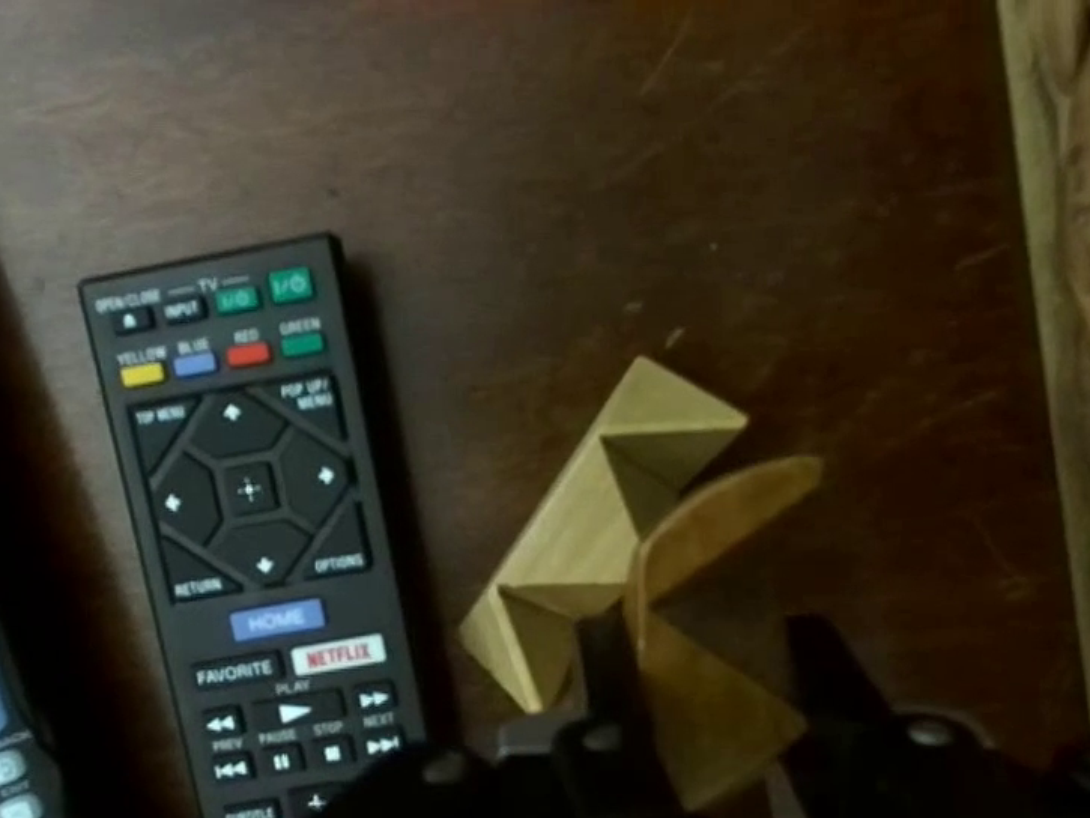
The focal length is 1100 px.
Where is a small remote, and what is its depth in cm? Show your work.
Position in the image: (218, 328)
Endpoints: (148, 581), (387, 529)
Size in pixels = sqrt((387 - 148)^2 + (581 - 529)^2) = 245 px
True size ≈ 4.3 cm
Depth = focal length * true size / size in pixels = 1100 * 4.3 / 245 = 19.3 cm
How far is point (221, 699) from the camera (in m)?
0.196
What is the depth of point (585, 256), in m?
0.200
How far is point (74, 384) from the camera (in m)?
0.208
